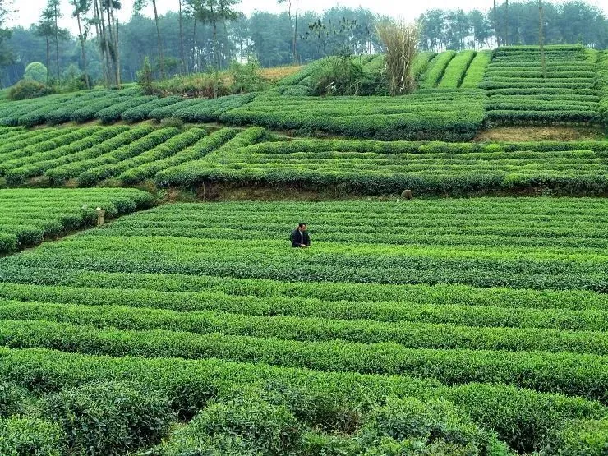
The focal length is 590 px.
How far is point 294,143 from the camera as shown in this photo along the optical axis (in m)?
37.6

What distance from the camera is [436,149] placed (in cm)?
3466

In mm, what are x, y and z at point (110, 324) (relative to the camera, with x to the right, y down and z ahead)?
(-4693, 2332, 14211)

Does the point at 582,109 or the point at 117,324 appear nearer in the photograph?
the point at 117,324

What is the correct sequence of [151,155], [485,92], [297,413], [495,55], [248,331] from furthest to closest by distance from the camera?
[495,55] > [485,92] > [151,155] > [248,331] > [297,413]

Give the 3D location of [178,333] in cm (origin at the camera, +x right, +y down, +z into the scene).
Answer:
(-287, 241, 1341)

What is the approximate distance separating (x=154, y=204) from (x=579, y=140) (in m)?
26.4

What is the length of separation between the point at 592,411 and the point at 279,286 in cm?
866

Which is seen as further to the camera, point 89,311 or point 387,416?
point 89,311

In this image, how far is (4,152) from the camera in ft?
133

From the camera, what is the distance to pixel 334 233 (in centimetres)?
2239

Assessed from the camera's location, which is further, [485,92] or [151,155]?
[485,92]

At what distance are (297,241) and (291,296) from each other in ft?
14.6

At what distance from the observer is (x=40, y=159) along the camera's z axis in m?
38.2

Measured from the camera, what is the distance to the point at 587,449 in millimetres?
8289

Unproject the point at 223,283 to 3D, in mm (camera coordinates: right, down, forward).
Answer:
(-2286, 1594, 16719)

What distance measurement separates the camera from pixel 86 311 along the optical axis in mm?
14781

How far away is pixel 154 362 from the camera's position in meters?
11.9

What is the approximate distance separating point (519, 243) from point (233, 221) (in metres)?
11.6

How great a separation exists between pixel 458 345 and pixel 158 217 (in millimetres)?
17543

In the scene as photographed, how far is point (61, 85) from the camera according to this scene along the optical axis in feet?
226

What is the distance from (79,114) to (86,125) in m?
1.75

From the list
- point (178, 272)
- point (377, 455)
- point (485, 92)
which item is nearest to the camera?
point (377, 455)
